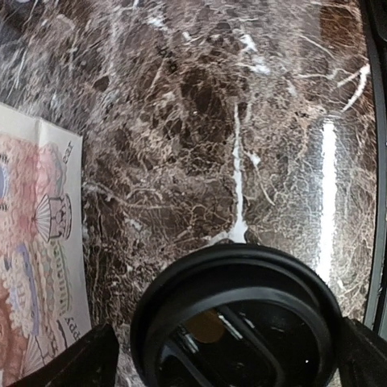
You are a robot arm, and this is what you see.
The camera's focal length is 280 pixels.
Query: If the end effector wanted to touch the takeout coffee at <236, 309>, how should it shift along each of its own axes? Report lengths in millimeters.
Result: 3 to the right, 14 up, 3 forward
